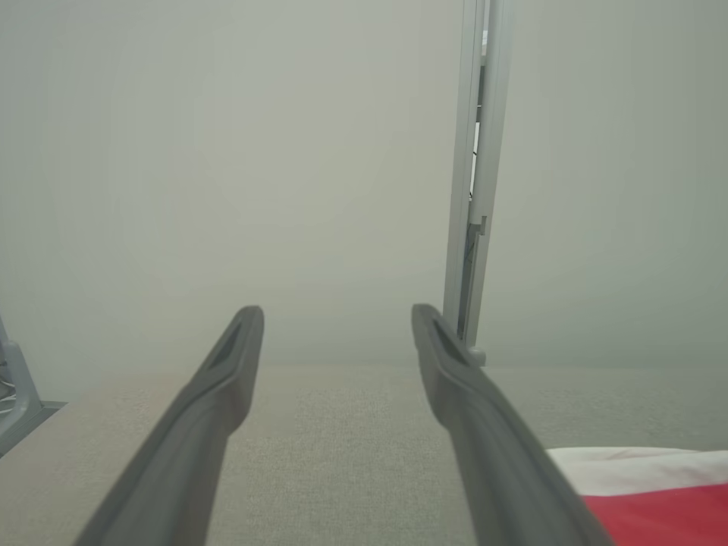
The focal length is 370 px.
At what distance from the camera does point column 144, row 196 appear? In m, please. Round it. Answer in JSON.
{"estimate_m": 0.66}
How do point column 475, row 469 and point column 477, row 123 compare, which is closer to the camera? Answer in JSON.
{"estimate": "point column 475, row 469"}
Camera distance of point column 7, row 84? In m, please. Round it. Answer in JSON.
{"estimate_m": 0.61}
Depth-wise, point column 81, row 402 or point column 417, row 105: which comes first? Answer in JSON.
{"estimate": "point column 81, row 402"}
